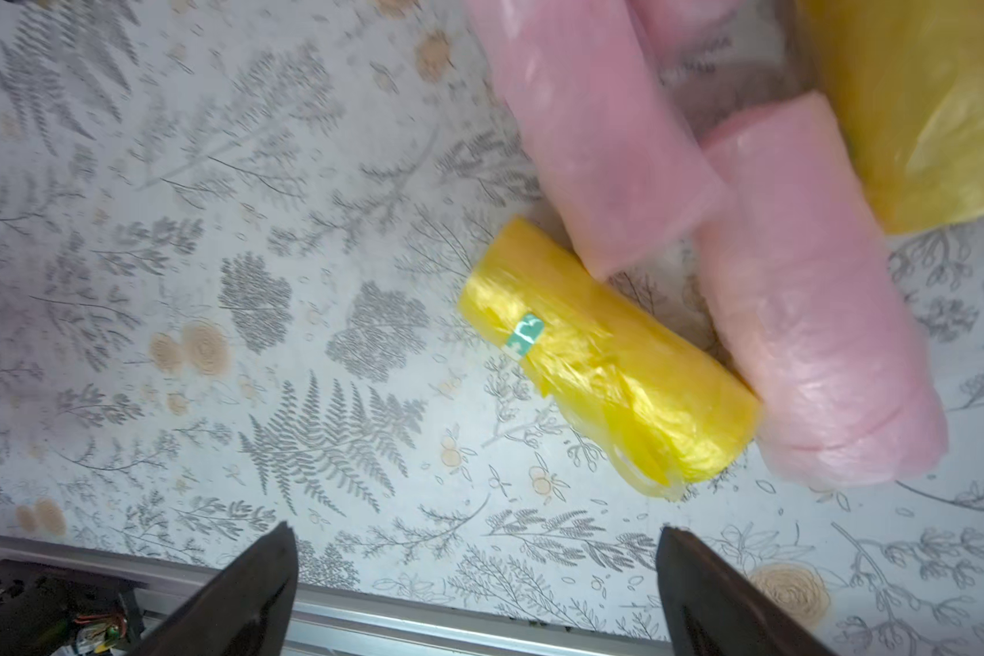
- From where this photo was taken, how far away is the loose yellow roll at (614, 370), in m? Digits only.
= 0.164
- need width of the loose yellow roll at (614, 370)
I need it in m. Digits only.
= 0.058
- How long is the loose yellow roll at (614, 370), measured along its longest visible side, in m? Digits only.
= 0.132
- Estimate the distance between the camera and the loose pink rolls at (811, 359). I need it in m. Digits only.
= 0.145
